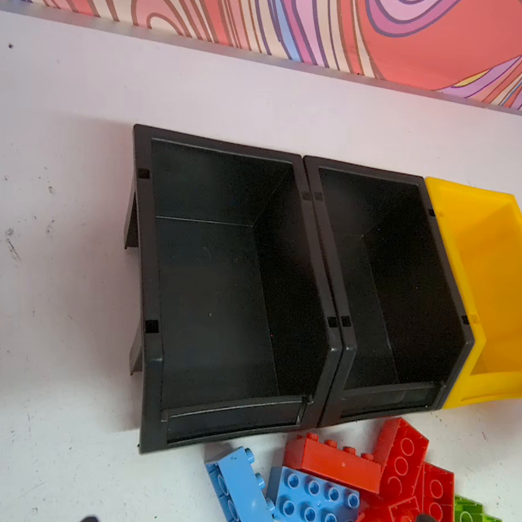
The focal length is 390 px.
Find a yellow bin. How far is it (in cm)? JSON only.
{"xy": [504, 280], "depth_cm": 39.3}
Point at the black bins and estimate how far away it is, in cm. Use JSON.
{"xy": [148, 266], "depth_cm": 21.7}
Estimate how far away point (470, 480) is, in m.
0.35
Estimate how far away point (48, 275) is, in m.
0.27
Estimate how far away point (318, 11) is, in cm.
43.6
